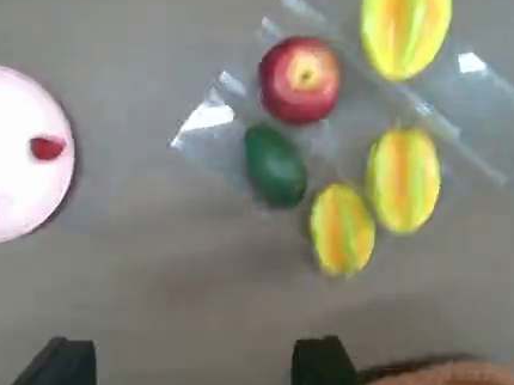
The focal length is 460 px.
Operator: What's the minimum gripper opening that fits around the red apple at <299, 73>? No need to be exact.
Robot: 7 cm
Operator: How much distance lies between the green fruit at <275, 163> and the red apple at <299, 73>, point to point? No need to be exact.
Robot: 11 cm
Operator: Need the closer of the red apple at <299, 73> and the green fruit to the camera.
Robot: The red apple
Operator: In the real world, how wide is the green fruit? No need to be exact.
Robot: 6 cm
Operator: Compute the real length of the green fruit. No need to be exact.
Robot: 10 cm
